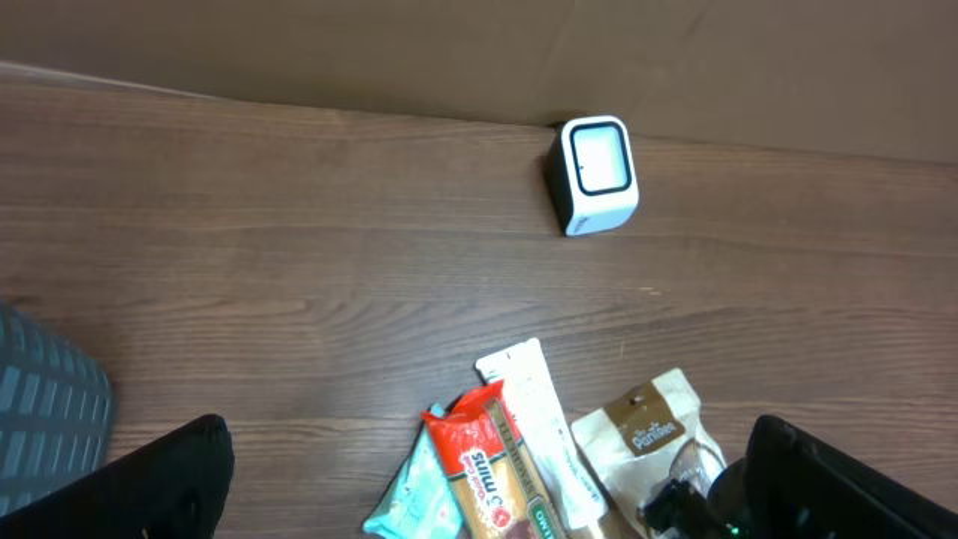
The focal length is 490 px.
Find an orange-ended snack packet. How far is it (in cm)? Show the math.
Pixel: (497, 485)
Opposite edges: (452, 490), (530, 458)
Size in pixels = sqrt((530 - 452)^2 + (490 - 458)^2) = 84 px
Real size: about 8.0 cm
Distance = focal length * real size / size in pixels = 490 * 8.0 / 84 = 46.7 cm
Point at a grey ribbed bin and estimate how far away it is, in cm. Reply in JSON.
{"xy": [57, 412], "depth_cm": 35.6}
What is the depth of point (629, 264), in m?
0.624
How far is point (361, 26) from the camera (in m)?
0.514
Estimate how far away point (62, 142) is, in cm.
53.3
